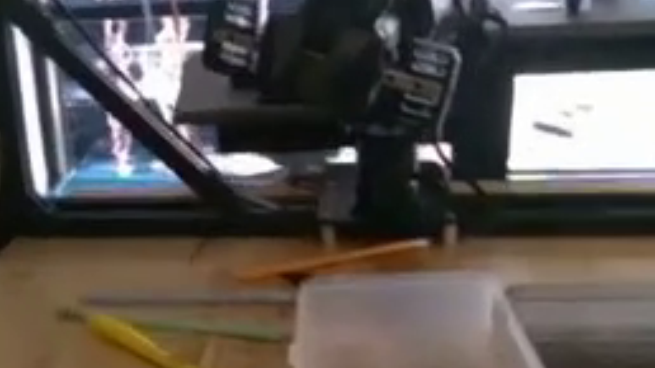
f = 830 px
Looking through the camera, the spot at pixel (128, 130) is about 0.777 m away.
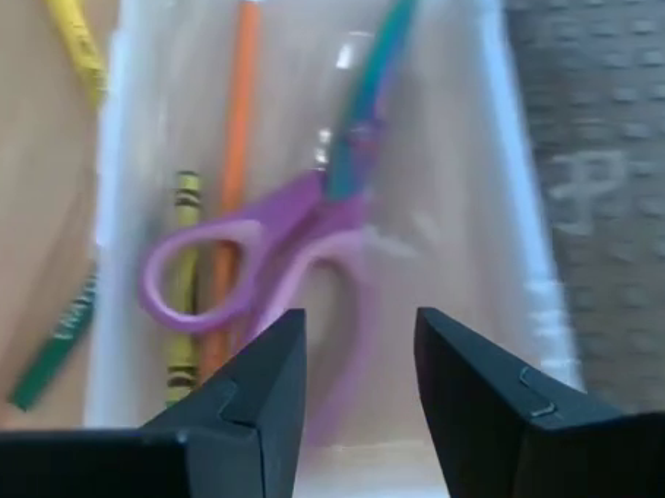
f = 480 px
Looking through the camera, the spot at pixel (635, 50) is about 0.221 m away.
